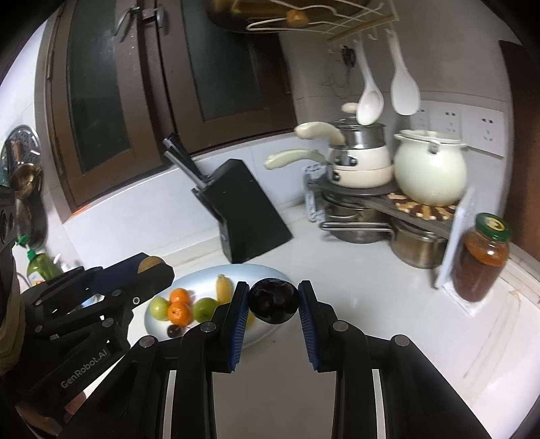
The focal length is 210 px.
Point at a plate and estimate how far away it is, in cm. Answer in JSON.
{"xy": [270, 270], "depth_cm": 41.5}
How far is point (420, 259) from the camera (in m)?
0.341
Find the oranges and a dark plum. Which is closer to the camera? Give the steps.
Oranges: pixel (179, 304), depth ≈ 34.3 cm
Dark plum: pixel (273, 301), depth ≈ 10.7 cm
Compare the depths: 10.7 < 34.3
Closer: dark plum
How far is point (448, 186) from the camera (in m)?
0.255
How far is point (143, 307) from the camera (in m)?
0.407
